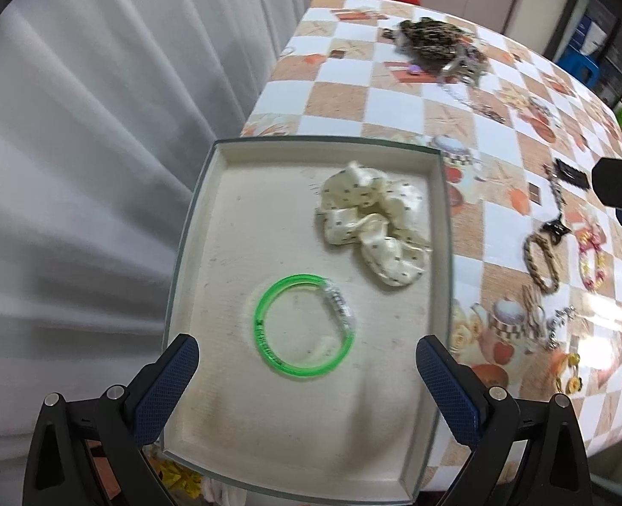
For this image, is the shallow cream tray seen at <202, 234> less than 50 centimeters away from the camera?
Yes.
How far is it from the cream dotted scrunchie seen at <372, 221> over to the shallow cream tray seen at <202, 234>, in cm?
Roughly 14.8 centimeters.
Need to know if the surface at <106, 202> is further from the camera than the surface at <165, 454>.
Yes.
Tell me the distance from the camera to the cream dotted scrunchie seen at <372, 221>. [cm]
Roughly 19.1 centimeters.
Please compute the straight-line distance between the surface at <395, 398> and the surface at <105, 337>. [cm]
Roughly 55.0 centimeters.
